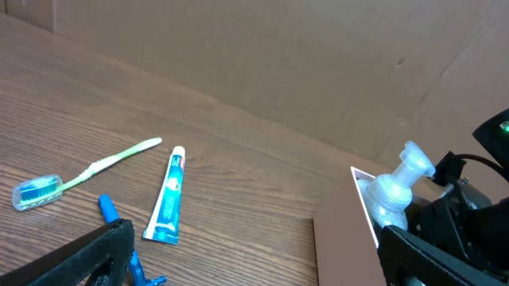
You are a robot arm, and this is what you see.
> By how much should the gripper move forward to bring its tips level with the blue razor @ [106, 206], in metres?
approximately 0.129 metres
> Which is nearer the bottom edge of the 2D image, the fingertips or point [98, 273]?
point [98, 273]
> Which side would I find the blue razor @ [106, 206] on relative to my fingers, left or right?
left
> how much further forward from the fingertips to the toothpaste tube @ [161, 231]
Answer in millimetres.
approximately 123 millimetres
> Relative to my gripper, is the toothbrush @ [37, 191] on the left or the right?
left
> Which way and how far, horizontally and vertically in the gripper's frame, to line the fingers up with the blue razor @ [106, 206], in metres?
0.146 metres left; 0.095 metres down
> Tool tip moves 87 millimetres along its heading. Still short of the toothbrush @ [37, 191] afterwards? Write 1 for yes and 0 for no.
1
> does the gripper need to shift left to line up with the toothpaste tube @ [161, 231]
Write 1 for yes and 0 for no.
1
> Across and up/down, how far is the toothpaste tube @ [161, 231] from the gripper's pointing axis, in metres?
0.093 metres left; 0.122 metres down
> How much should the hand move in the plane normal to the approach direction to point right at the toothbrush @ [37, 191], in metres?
0.199 metres left; 0.071 metres down
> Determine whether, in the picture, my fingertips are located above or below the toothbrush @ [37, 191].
below
